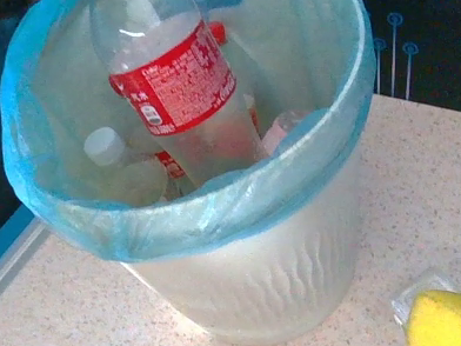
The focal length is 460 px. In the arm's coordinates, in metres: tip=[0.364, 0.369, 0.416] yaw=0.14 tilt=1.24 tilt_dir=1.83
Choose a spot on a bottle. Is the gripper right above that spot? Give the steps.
Bottle: at (158, 48)
Going straight down, the gripper lands: below the image
Offset right in the image: about -0.023 m
Offset up in the image: about 0.161 m
Image right, in the arm's axes = (cos(yaw), sin(yaw)) = (cos(0.14), sin(0.14)) = (0.990, 0.140)
Image up, in the arm's axes = (-sin(yaw), cos(yaw)) = (-0.140, 0.990)
Move = offset right * image right + offset up * image up = -0.023 * (0.990, 0.140) + 0.161 * (-0.140, 0.990) = (-0.045, 0.156) m
Target = tip + move = (0.364, 0.369) + (-0.045, 0.156) = (0.319, 0.525) m
Distance to move = sqrt((-0.045)^2 + 0.156^2) = 0.162 m
Lined up (within 0.02 m)? 0.162 >= 0.02, so no
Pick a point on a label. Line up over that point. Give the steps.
Label: at (181, 87)
Going straight down, the gripper lands: below the image
Offset right in the image: about -0.018 m
Offset up in the image: about 0.155 m
Image right, in the arm's axes = (cos(yaw), sin(yaw)) = (cos(0.14), sin(0.14)) = (0.990, 0.140)
Image up, in the arm's axes = (-sin(yaw), cos(yaw)) = (-0.140, 0.990)
Move = offset right * image right + offset up * image up = -0.018 * (0.990, 0.140) + 0.155 * (-0.140, 0.990) = (-0.040, 0.151) m
Target = tip + move = (0.364, 0.369) + (-0.040, 0.151) = (0.324, 0.520) m
Distance to move = sqrt((-0.040)^2 + 0.151^2) = 0.156 m
Lined up already (within 0.02 m)? 0.156 >= 0.02, so no
